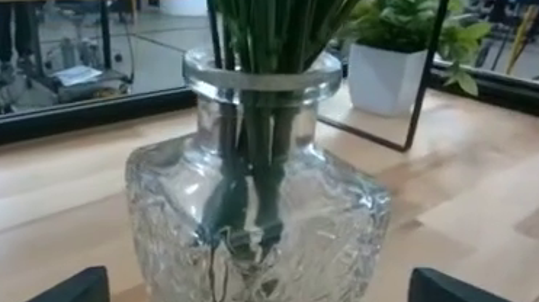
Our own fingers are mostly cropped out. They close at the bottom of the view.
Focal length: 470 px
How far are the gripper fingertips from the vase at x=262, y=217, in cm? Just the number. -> 2.3
